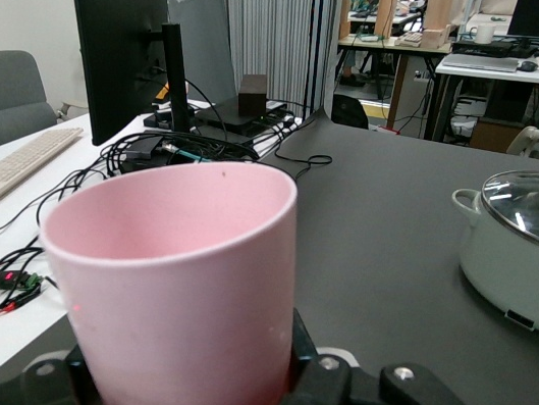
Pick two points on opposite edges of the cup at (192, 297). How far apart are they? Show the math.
True span ≈ 5.7 cm
Edges: (63, 297), (292, 297)
Span in pixels = 292 − 63 = 229 px
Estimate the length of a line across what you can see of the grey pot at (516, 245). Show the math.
True span ≈ 20.6 cm
Edges: (501, 172), (501, 311)
Span in pixels = 311 − 172 = 139 px
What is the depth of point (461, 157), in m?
1.007
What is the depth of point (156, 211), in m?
0.141
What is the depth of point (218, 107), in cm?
122.3
